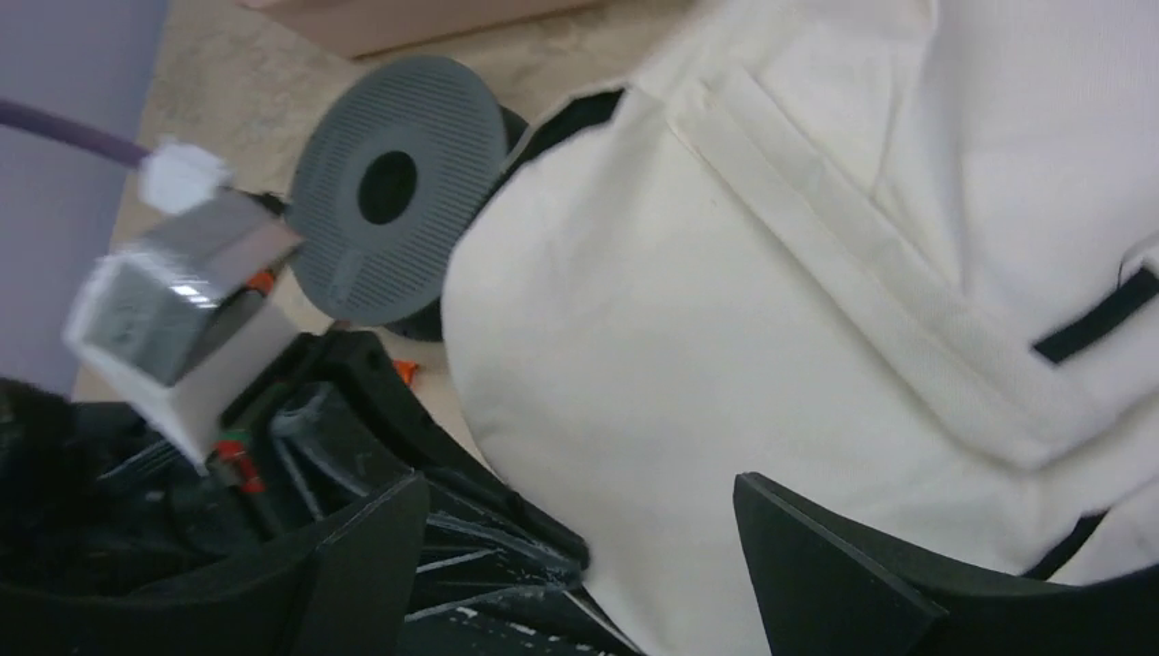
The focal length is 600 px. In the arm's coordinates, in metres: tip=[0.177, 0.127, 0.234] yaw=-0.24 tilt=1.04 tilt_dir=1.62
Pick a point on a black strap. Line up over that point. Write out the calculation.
Black strap: at (1092, 327)
Going straight down, the gripper lands at: (708, 479)
Gap right in the image: about 0.147 m
Gap up in the image: about 0.054 m
Image right, in the arm's axes = (cos(yaw), sin(yaw)) = (cos(-0.24), sin(-0.24)) = (0.971, -0.238)
Image up, in the arm's axes = (-sin(yaw), cos(yaw)) = (0.238, 0.971)
Move = gap right * image right + gap up * image up = 0.147 * (0.971, -0.238) + 0.054 * (0.238, 0.971) = (0.156, 0.017) m
New position = tip + move = (0.177, 0.127) + (0.156, 0.017) = (0.333, 0.144) m
Distance to move = sqrt(0.156^2 + 0.017^2) = 0.157 m
Lined up before the move (within 0.02 m)? 0.157 >= 0.02, so no
